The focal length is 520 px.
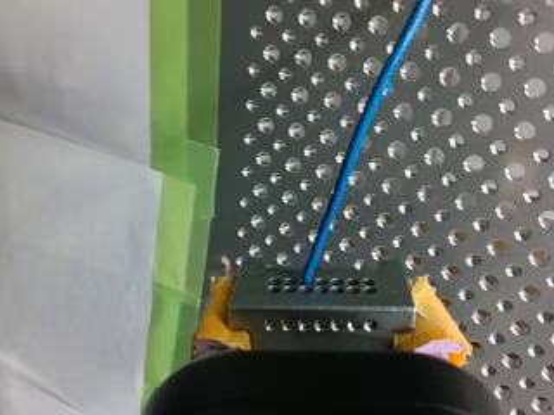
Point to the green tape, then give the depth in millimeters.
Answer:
(187, 130), 336 millimeters

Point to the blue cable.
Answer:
(359, 147)

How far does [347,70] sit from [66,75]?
20.5 cm

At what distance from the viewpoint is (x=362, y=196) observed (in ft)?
0.956

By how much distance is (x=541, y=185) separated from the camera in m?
0.248

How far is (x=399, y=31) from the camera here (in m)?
0.262

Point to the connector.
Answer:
(322, 300)

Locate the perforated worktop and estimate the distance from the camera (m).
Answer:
(551, 173), 0.244 m

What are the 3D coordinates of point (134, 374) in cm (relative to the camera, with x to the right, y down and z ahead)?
(-11.1, 13.1, 41.5)

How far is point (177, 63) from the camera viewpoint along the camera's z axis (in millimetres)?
327

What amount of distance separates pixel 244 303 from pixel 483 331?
0.208 metres

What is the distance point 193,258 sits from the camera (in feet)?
1.176

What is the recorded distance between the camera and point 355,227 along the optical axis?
29.8 centimetres

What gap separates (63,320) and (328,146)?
0.957 ft

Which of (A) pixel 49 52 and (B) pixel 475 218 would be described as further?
(A) pixel 49 52

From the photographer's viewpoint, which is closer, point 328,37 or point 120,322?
point 328,37

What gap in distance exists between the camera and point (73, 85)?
37.3 centimetres

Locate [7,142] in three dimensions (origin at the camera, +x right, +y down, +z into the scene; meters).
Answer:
(-0.206, -0.049, 0.419)

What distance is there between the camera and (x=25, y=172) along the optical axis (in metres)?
0.420

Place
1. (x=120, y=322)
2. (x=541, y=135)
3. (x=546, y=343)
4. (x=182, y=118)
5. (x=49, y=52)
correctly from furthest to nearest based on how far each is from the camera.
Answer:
(x=120, y=322) > (x=49, y=52) > (x=182, y=118) > (x=546, y=343) > (x=541, y=135)

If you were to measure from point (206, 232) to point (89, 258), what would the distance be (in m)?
0.120
